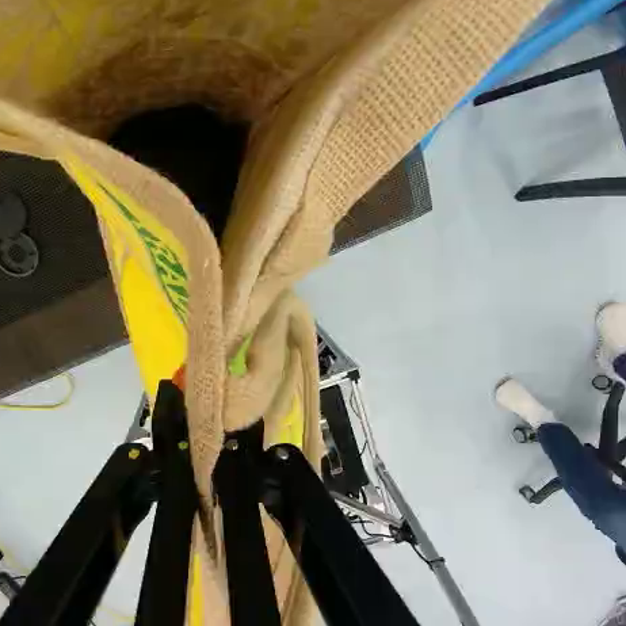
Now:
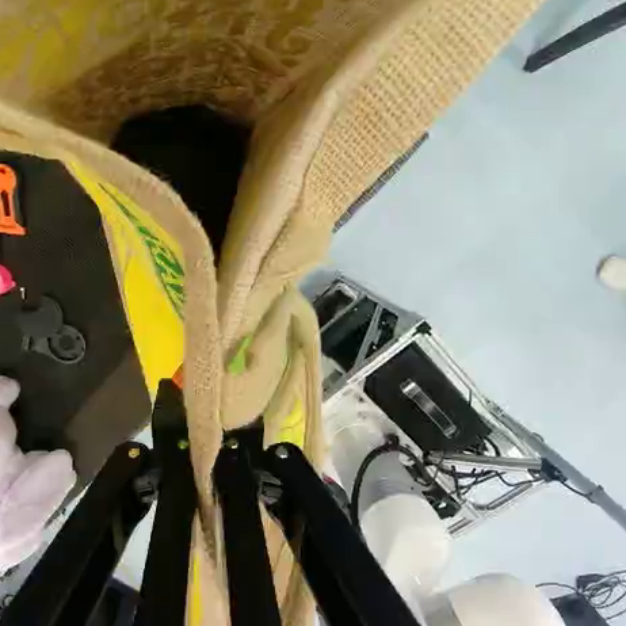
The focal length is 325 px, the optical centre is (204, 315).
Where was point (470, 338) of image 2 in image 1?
[378, 401]
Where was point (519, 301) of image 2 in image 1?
[427, 386]
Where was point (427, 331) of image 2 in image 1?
[355, 379]
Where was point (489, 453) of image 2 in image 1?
[360, 500]
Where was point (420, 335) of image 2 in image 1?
[348, 380]
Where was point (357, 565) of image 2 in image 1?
on the gripper
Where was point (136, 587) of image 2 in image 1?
out of view
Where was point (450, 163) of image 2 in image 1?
[425, 247]
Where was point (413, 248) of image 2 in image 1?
[366, 307]
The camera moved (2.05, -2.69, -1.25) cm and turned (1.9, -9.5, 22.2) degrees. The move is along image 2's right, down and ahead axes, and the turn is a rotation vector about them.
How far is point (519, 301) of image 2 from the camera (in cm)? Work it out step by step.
Match in image 1: (427, 386)
Lens distortion: too large to triangulate
Depth ≈ 113.2 cm
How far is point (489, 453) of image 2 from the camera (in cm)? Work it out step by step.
Match in image 1: (360, 500)
Lens distortion: too large to triangulate
Depth ≈ 72.2 cm
